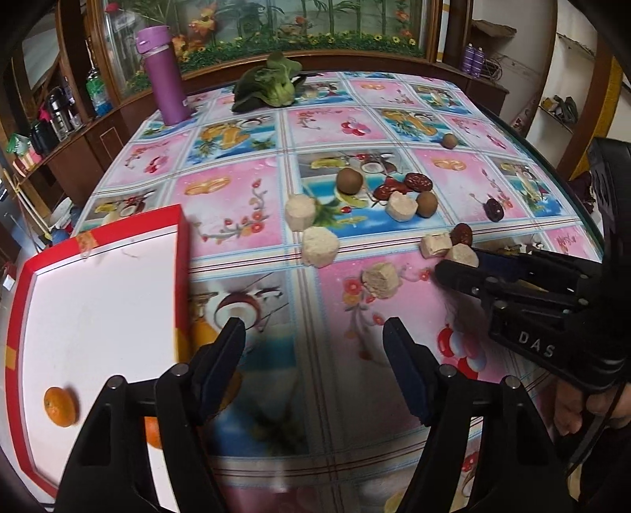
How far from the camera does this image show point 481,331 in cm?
14.2

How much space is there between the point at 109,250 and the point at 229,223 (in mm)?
137

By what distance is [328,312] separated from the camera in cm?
15.8

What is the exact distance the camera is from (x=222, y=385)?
8.0cm

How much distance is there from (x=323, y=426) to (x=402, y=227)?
16.5 cm

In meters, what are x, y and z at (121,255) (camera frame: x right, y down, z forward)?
(-0.185, -0.005, 0.180)

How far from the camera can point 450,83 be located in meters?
0.449

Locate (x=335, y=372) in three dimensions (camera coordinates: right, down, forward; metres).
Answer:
(0.013, 0.068, 0.135)

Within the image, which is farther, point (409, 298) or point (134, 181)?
point (134, 181)

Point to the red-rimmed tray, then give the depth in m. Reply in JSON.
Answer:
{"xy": [182, 252], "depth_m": 0.166}

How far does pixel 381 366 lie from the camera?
13.6 cm

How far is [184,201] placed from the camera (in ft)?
0.743

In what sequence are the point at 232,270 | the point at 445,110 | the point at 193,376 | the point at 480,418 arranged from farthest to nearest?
the point at 445,110, the point at 232,270, the point at 480,418, the point at 193,376

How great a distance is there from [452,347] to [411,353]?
3.23 inches

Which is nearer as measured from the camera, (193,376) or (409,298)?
(193,376)

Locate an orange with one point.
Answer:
(60,406)

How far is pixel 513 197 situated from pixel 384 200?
0.197 metres

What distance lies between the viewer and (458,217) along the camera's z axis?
20.5 centimetres

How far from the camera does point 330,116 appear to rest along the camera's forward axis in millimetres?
324
